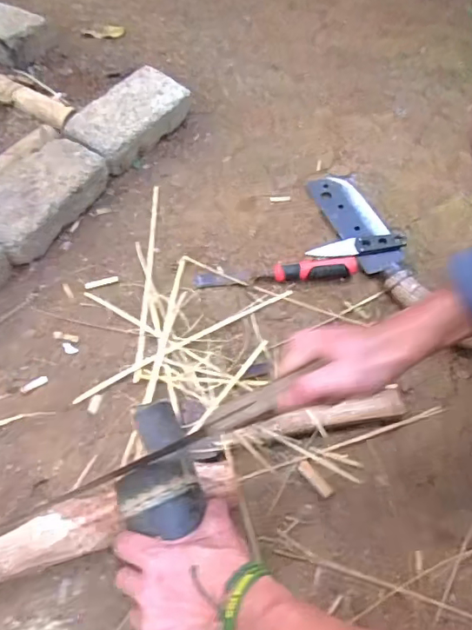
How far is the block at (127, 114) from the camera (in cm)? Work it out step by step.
Opposite edges: (90, 150), (175, 80)
Real size ≈ 19.1 cm
Size in pixels = √((175 - 90)² + (150 - 80)²) = 110 px
Focal length ≈ 500 px
Depth = focal length × real size / size in pixels = 500 × 19.1 / 110 = 86.8 cm
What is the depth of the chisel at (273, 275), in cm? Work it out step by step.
Opposite edges: (195, 278), (359, 267)
Real size ≈ 24.6 cm
Size in pixels = √((359 - 195)² + (278 - 267)²) = 164 px
Depth = focal length × real size / size in pixels = 500 × 24.6 / 164 = 75.0 cm
